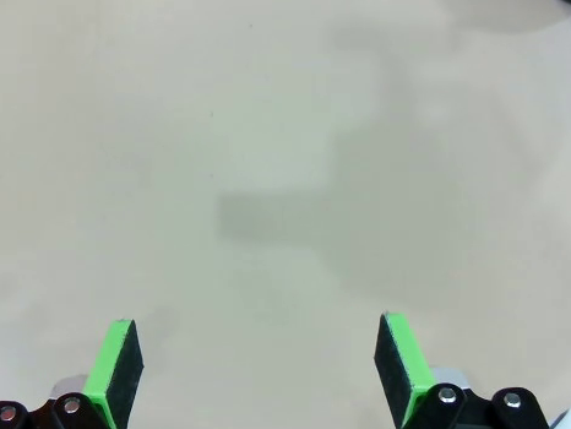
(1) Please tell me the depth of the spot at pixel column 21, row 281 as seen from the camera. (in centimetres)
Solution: 30.6 centimeters from the camera.
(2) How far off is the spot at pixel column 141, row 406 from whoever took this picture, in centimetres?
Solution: Estimated at 32.0 centimeters.
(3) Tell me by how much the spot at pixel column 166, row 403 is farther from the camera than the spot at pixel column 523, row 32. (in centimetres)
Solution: 7.4 centimeters, approximately.
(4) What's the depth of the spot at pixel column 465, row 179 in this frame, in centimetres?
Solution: About 26.7 centimeters.
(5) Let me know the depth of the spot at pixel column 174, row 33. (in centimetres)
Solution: 26.1 centimeters, roughly.
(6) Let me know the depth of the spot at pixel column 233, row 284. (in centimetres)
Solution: The depth is 29.2 centimeters.
